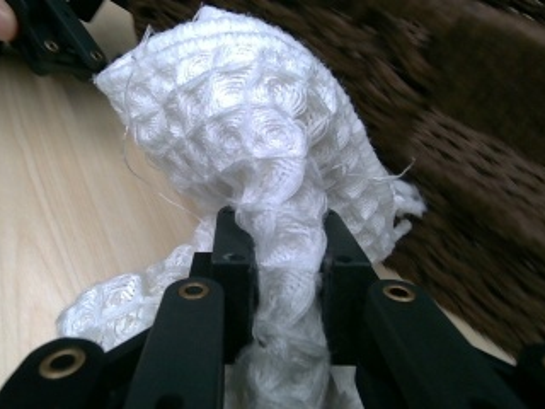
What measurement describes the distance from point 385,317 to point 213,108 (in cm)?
5.6

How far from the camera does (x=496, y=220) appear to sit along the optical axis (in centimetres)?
13.2

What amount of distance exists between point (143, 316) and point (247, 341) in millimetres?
27

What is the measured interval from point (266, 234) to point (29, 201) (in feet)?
0.525

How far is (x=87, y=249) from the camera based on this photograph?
0.172m

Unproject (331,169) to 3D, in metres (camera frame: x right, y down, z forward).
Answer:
(0.015, -0.009, 0.098)

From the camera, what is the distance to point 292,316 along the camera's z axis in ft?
0.253

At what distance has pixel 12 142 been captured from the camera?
20.2cm

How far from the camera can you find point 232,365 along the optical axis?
0.078m

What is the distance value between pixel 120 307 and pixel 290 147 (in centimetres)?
5.6

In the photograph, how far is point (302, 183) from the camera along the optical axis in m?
0.084

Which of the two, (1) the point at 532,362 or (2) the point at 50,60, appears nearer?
(1) the point at 532,362

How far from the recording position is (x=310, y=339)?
78 millimetres

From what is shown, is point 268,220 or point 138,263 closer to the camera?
point 268,220

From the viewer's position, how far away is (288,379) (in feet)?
0.250

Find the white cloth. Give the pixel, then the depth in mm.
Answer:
[261, 145], 83 mm

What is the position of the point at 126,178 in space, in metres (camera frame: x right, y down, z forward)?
(-0.081, -0.015, 0.199)

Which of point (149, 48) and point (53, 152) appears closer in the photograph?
point (149, 48)
